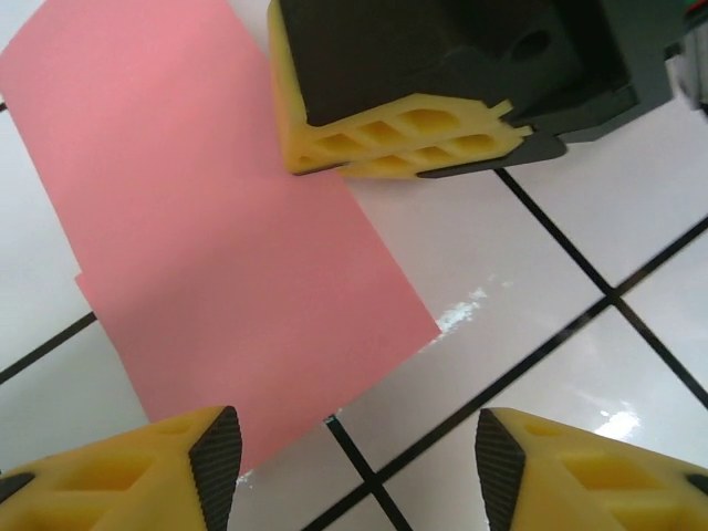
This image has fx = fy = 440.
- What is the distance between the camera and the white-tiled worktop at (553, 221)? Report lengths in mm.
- 154mm
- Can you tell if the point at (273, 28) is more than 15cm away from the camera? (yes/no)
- no
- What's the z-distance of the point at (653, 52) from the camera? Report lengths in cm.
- 6.5cm
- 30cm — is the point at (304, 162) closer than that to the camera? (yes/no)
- yes
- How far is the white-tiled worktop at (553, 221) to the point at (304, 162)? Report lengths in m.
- 0.093m
